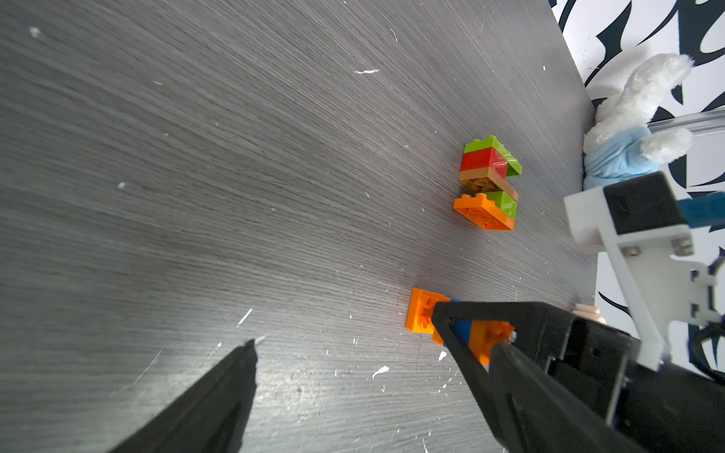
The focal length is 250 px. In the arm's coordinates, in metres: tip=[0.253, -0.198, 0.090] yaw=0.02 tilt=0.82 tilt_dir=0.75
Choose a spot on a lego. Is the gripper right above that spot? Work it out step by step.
Lego: at (482, 180)
Where the gripper would land: (292, 311)
Gap right in the picture: about 0.175 m
Gap up in the picture: about 0.091 m
Picture right, in the arm's axes = (cos(yaw), sin(yaw)) = (cos(0.02), sin(0.02)) = (1.000, 0.020)
Picture up, in the arm's axes = (-sin(yaw), cos(yaw)) = (-0.020, 1.000)
Move = gap right * picture right + gap up * picture up = 0.175 * (1.000, 0.020) + 0.091 * (-0.020, 1.000) = (0.173, 0.095) m
Target = tip + move = (0.253, -0.198) + (0.173, 0.095) = (0.426, -0.103) m
Length of the move = sqrt(0.173^2 + 0.095^2) = 0.197 m
Lined up (within 0.02 m)? 0.197 >= 0.02, so no
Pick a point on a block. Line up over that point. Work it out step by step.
Block: at (479, 210)
Where the gripper would land: (292, 311)
Gap right in the picture: about 0.169 m
Gap up in the picture: about 0.063 m
Picture right, in the arm's axes = (cos(yaw), sin(yaw)) = (cos(0.02), sin(0.02)) = (1.000, 0.020)
Picture up, in the arm's axes = (-sin(yaw), cos(yaw)) = (-0.020, 1.000)
Move = gap right * picture right + gap up * picture up = 0.169 * (1.000, 0.020) + 0.063 * (-0.020, 1.000) = (0.168, 0.066) m
Target = tip + move = (0.253, -0.198) + (0.168, 0.066) = (0.421, -0.132) m
Length of the move = sqrt(0.168^2 + 0.066^2) = 0.180 m
Lined up already (within 0.02 m)? 0.180 >= 0.02, so no
